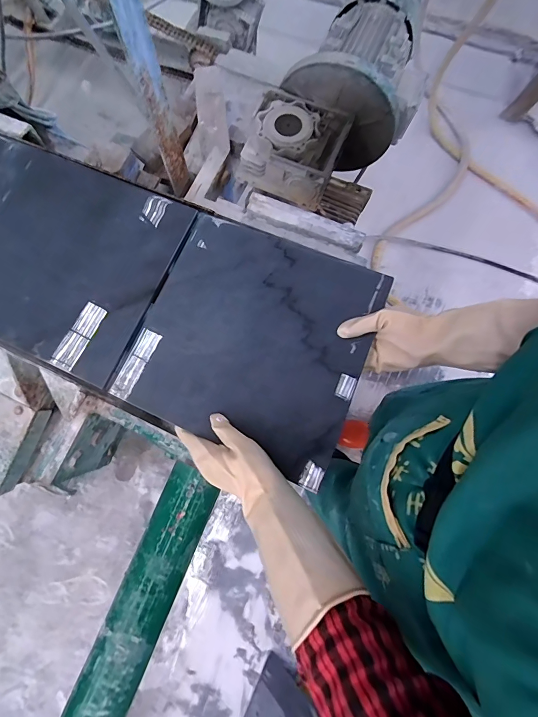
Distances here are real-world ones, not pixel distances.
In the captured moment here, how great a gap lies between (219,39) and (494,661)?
1569 mm

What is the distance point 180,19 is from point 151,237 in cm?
201.3

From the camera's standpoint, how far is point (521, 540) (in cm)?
22.0

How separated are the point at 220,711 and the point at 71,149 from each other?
154.4 centimetres

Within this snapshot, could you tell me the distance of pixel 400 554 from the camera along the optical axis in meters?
0.365

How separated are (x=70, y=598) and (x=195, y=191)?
1279 mm

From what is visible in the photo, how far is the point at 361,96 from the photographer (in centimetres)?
47.1

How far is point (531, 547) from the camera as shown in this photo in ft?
0.702

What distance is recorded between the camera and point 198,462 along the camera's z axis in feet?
1.467

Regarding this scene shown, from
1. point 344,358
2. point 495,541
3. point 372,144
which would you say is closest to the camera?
point 495,541

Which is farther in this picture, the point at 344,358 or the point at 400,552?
the point at 344,358

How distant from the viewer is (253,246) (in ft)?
1.695

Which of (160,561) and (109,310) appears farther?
(160,561)

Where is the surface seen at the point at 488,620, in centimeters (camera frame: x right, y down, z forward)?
(11.3, 13.4, 21.4)

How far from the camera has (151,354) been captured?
1.634ft

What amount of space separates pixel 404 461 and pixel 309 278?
26.3 cm

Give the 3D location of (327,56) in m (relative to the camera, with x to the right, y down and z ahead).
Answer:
(0.078, -0.415, 0.450)

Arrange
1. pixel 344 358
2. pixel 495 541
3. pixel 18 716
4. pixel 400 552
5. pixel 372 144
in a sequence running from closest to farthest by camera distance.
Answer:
pixel 495 541
pixel 400 552
pixel 344 358
pixel 372 144
pixel 18 716

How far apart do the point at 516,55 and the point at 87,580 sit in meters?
3.076

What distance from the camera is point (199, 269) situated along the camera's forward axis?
1.705 feet

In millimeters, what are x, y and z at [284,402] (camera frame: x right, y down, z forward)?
(17, 53, 476)

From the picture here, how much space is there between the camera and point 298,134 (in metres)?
0.484

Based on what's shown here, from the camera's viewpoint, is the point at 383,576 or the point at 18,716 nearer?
the point at 383,576
